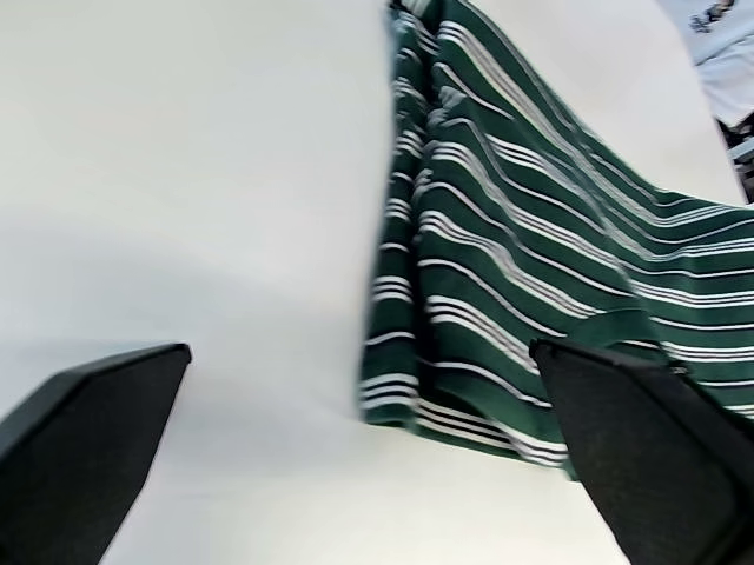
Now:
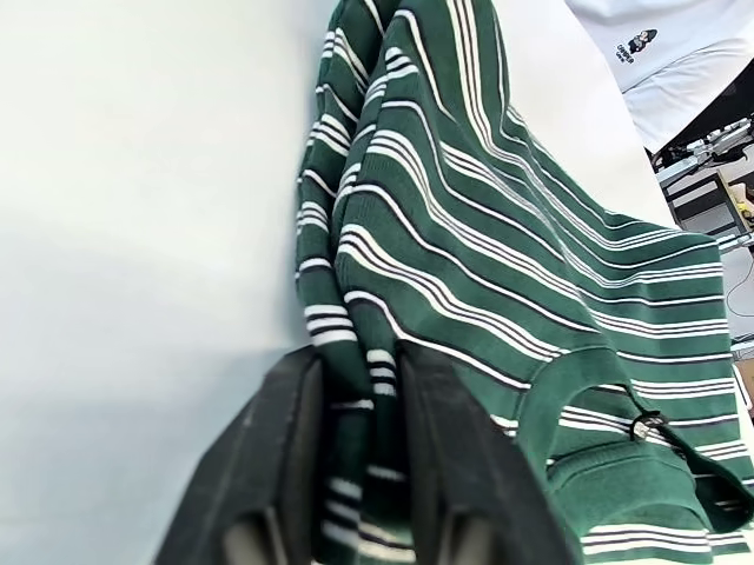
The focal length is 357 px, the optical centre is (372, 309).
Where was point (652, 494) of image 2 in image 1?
hidden
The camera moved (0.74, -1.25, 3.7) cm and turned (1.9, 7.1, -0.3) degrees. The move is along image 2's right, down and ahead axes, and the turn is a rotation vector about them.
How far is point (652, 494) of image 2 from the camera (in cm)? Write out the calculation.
Match in image 1: hidden, so can't triangulate
Depth ≈ 13.4 cm
